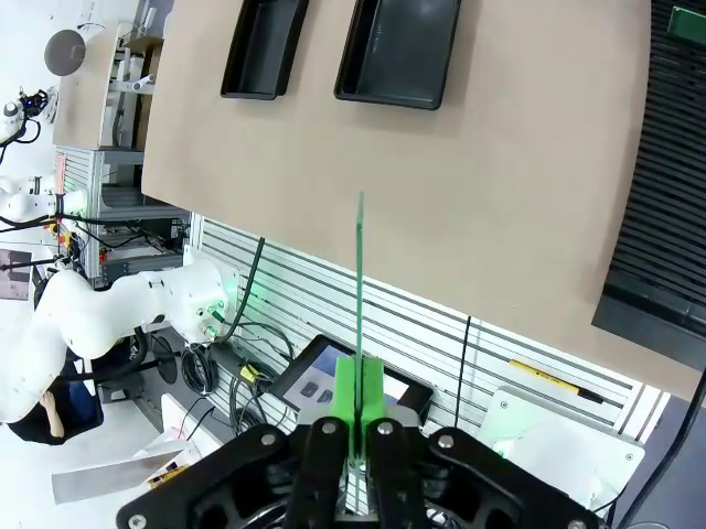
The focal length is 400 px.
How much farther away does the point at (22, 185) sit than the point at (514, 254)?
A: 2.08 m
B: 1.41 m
B
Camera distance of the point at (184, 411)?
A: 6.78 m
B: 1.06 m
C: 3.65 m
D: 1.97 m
B
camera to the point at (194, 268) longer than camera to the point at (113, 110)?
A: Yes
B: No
B
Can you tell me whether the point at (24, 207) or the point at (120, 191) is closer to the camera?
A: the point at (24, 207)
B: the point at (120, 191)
A
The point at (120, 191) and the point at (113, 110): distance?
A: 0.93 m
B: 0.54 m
B
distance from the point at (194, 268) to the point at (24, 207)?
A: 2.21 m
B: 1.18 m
B
